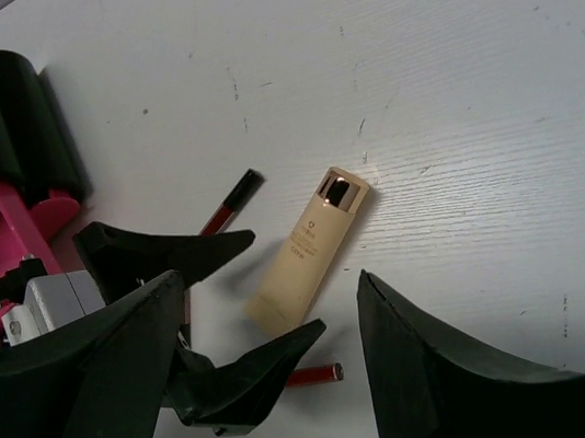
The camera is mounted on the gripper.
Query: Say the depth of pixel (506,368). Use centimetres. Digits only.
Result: 6.9
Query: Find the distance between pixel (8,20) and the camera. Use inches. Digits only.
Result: 22.7
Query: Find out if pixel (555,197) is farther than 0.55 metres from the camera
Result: No
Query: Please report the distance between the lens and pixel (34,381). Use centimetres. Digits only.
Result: 6.1
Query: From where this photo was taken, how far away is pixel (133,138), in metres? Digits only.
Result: 0.446
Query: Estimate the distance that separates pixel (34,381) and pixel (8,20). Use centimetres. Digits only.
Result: 68.5
